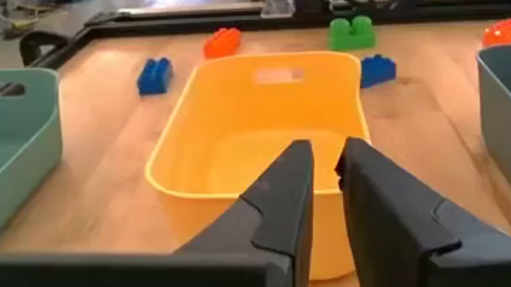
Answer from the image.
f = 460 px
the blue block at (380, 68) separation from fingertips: 44.1cm
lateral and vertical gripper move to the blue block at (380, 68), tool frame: right 10.1cm, down 10.8cm
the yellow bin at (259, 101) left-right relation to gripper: left
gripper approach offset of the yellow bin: 30.3cm
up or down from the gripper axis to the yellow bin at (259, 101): down
